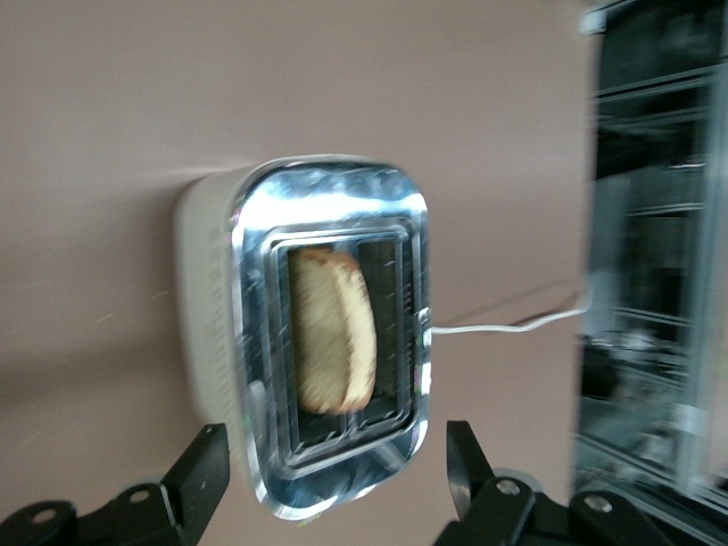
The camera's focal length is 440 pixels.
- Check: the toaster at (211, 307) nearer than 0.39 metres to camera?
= Yes
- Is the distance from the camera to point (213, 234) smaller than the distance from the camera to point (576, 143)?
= Yes
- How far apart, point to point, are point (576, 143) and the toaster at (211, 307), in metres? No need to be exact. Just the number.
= 0.65
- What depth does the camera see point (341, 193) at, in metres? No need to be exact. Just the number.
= 0.28
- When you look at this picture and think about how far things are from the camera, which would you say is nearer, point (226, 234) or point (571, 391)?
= point (226, 234)
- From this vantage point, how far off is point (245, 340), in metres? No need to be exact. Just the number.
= 0.26
